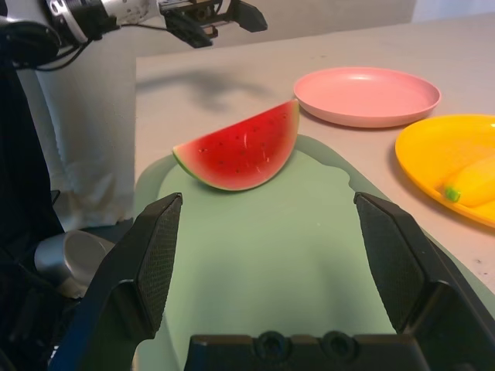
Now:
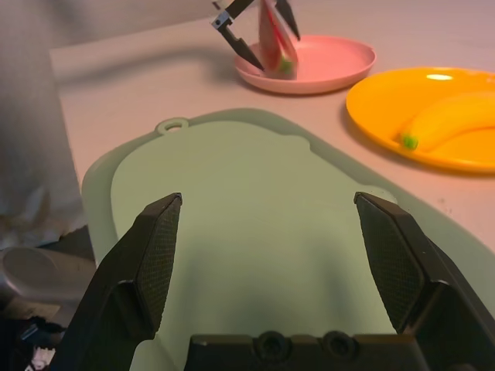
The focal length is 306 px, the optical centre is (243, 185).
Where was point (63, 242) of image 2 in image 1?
[117, 227]
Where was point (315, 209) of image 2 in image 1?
[338, 243]
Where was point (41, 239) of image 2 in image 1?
[101, 221]
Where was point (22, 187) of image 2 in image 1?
[94, 172]
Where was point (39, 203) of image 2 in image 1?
[105, 188]
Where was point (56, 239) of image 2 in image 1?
[113, 223]
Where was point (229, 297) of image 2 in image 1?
[237, 309]
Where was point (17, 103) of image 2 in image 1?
[104, 99]
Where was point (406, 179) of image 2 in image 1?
[442, 231]
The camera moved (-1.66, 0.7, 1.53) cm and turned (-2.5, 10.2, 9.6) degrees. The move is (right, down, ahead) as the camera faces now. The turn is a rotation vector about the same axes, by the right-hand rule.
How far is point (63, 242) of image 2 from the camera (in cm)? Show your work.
Same point in image 1: (117, 227)
Lens distortion: small
With the camera's turn undone = (117, 227) rotated by (2.5, -10.2, -9.6) degrees = (58, 244)
Parallax in x = 58 - 63 = -5 px, too small to triangulate
Estimated depth: about 107.7 cm
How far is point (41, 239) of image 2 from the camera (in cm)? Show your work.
Same point in image 1: (101, 221)
Lens distortion: small
With the camera's turn undone = (101, 221) rotated by (2.5, -10.2, -9.6) degrees = (38, 241)
Parallax in x = 38 - 41 = -3 px, too small to triangulate
Estimated depth: about 104.8 cm
